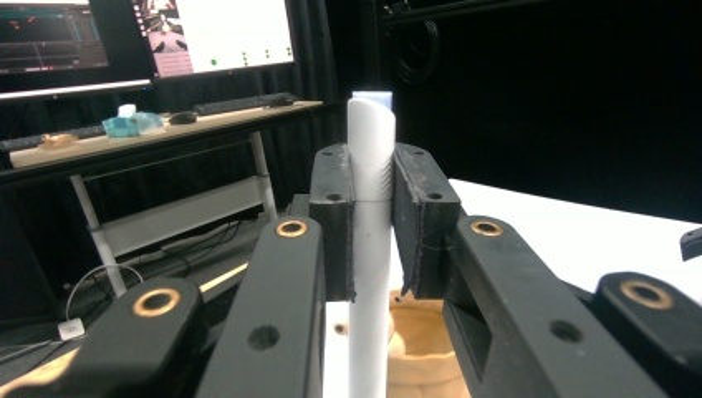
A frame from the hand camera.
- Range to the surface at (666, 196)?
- 88.1 cm
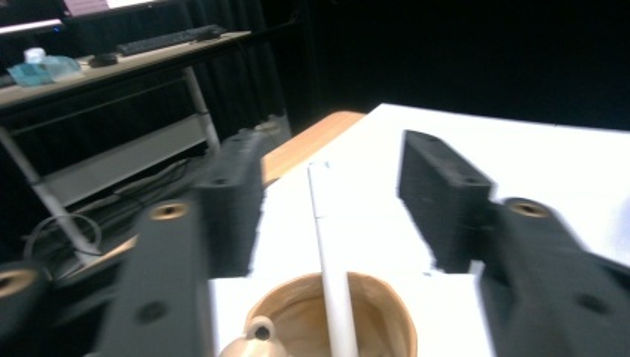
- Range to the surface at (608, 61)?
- 75.1 cm
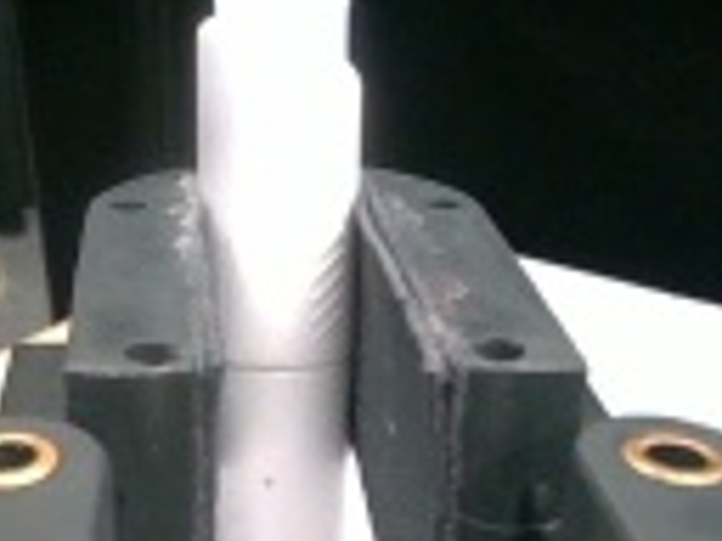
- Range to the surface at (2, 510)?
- 6.9 cm
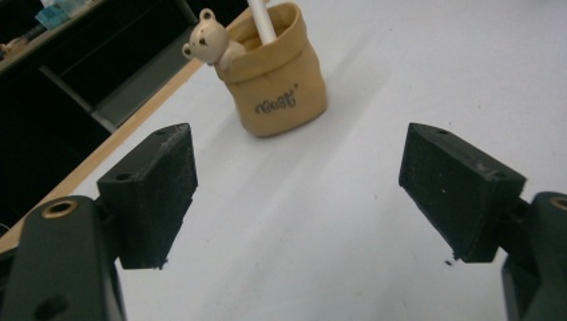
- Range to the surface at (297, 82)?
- 21.5 cm
